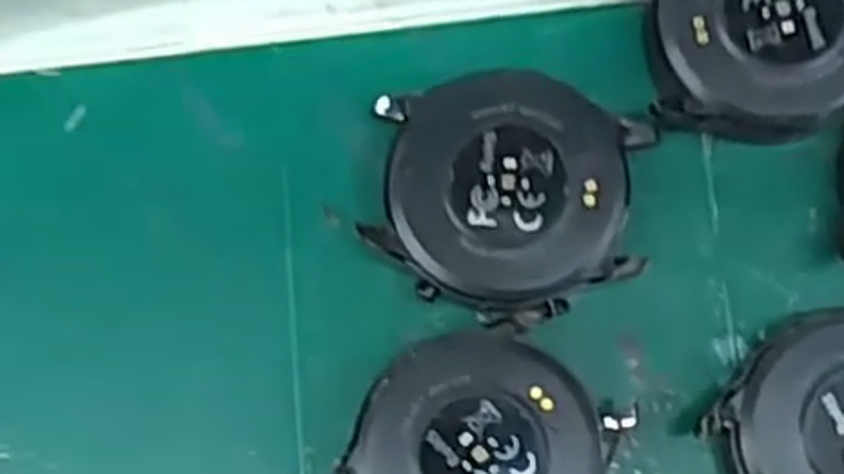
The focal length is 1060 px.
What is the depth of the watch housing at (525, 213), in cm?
20.3
